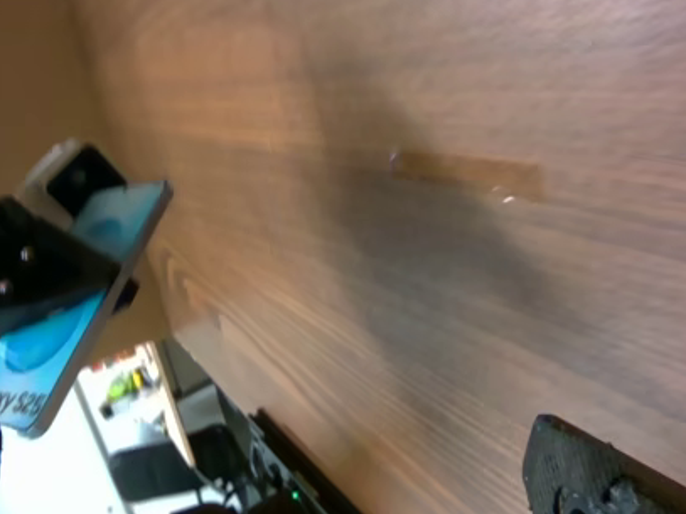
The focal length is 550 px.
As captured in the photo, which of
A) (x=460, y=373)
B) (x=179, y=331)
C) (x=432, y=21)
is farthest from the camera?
(x=179, y=331)

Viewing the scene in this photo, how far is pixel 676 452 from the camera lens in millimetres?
226

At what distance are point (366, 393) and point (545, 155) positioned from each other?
0.255 m

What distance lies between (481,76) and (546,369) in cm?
13.3

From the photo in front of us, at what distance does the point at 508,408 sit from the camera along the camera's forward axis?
0.295m

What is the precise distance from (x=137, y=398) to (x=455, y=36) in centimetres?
244.3

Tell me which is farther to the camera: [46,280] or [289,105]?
[289,105]

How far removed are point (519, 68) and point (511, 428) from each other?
18.3 cm

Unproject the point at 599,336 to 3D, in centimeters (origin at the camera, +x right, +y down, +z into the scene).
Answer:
(9.9, 3.1, 23.2)

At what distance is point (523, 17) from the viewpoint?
0.203 m

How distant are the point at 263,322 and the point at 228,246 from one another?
87mm

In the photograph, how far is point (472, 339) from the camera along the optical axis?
29.7 centimetres

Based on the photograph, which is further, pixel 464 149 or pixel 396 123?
pixel 396 123

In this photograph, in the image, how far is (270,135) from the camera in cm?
39.5

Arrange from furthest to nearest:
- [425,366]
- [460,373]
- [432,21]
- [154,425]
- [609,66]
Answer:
[154,425] → [425,366] → [460,373] → [432,21] → [609,66]

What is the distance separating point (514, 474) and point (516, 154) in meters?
0.180

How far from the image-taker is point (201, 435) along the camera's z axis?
2.493 m

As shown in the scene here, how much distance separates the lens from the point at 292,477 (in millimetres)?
588

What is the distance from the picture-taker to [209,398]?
259.4 cm

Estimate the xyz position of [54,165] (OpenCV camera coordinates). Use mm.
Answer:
(-176, -56, 311)

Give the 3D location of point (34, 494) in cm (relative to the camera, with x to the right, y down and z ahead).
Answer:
(-152.1, 118.0, 253.0)

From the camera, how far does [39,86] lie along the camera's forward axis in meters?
0.775

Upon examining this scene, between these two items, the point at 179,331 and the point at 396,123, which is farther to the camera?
the point at 179,331
